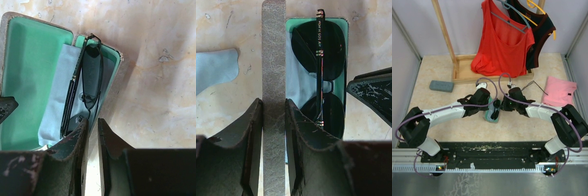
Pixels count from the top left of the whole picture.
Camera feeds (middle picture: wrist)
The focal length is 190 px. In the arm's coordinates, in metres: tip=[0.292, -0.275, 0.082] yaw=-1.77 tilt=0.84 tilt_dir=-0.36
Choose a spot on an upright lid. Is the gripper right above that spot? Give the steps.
Upright lid: pixel (274, 49)
Spot straight below the gripper: (274, 103)
Gap right in the picture ≈ -0.003 m
Gap up in the picture ≈ 0.040 m
Picture right, in the arm's axes = (cos(yaw), sin(yaw)) = (cos(-1.77), sin(-1.77)) = (-0.198, -0.980)
Picture up, in the arm's axes = (-sin(yaw), cos(yaw)) = (0.980, -0.198)
Move = gap right · picture right + gap up · picture up = -0.003 · (-0.198, -0.980) + 0.040 · (0.980, -0.198) = (0.040, -0.005) m
Target = tip + move = (0.292, -0.275) + (0.040, -0.005) = (0.332, -0.280) m
Length of the move = √(0.040² + (-0.005)²) = 0.040 m
Lined up (within 0.02 m)? 0.040 ≥ 0.02, so no
